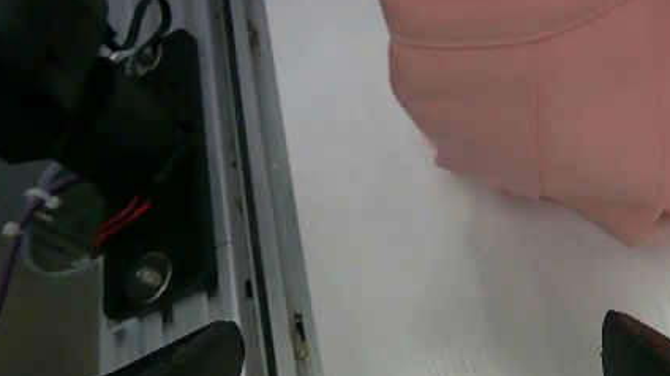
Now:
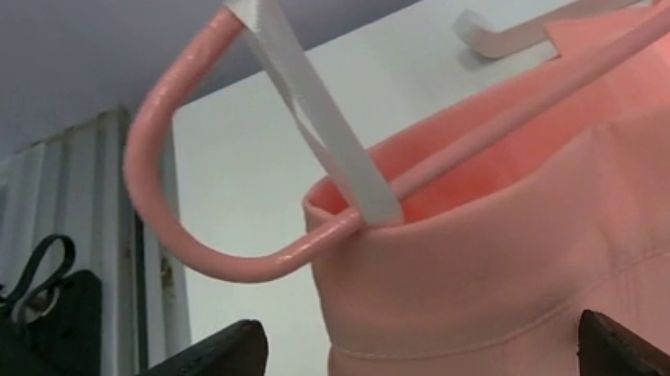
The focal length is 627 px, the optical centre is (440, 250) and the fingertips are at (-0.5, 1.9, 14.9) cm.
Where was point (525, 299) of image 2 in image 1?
[558, 0]
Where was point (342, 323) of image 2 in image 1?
[393, 8]
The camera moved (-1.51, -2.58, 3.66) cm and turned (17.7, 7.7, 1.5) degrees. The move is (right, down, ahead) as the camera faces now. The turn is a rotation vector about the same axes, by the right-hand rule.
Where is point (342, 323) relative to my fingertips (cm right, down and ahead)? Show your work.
In image 1: (393, 8)
Lens distortion: small
With the camera's turn undone = (393, 8) rotated by (-17.7, -7.7, -1.5) degrees = (309, 213)
Shift in y = 213 - 323 = -110 px
Pixels from centre = 213 - 250 = -37 px
Depth = (focal length * move down - pixels from centre * move ahead) / shift = (627 * (-2.58) - (-37) * 3.66) / (-110) = (-1617.66 - (-135.42)) / (-110) = -1482.24 / (-110) = 13.5 cm
Right of the camera = (x - centre x) * depth / focal length = (342 - 440) * 13.5 / 627 = -2.1 cm
Down from the camera = (y - centre y) * depth / focal length = (323 - 250) * 13.5 / 627 = 1.6 cm
Offset = (right, down, depth) - fingertips = (-2.1, 1.6, 13.5) - (-0.5, 1.9, 14.9) = (-1.6, -0.3, -1.4) cm
Is that point where the fingertips would close? maybe
